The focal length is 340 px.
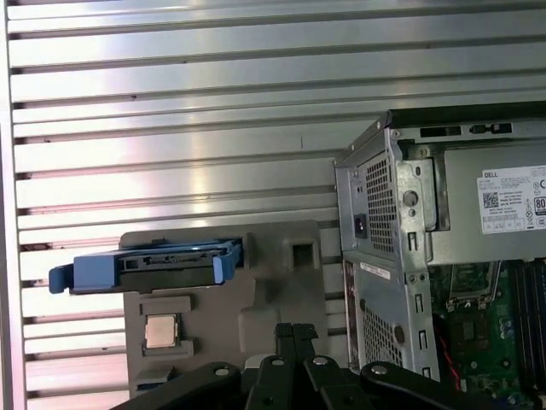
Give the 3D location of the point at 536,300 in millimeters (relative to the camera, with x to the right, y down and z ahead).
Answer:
(282, 97, 356)

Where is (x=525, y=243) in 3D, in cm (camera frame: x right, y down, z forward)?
(17.0, 2.3, 22.3)

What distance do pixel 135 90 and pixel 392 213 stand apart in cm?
31.6

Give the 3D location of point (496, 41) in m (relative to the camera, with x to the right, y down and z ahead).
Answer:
(0.267, -0.198, 0.395)

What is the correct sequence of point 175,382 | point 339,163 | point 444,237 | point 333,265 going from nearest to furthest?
1. point 175,382
2. point 444,237
3. point 339,163
4. point 333,265

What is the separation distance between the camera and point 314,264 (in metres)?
0.337

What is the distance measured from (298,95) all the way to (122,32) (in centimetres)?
21.5

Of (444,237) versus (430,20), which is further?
(430,20)

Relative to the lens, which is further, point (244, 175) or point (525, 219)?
point (244, 175)

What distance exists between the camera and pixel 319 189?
38.3 centimetres

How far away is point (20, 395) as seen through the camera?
365 millimetres

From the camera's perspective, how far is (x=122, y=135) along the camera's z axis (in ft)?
1.254

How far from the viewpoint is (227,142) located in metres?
0.383

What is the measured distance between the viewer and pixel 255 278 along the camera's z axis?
0.369 metres

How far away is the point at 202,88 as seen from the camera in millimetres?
385

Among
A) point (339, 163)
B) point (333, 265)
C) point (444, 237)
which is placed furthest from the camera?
point (333, 265)

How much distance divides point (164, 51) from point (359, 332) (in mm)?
368

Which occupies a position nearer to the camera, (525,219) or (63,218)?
(525,219)

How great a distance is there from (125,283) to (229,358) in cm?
18.9

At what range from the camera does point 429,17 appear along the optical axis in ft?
1.294

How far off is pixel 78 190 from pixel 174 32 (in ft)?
0.693

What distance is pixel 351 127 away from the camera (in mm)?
386

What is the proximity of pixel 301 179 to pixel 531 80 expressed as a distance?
0.297m
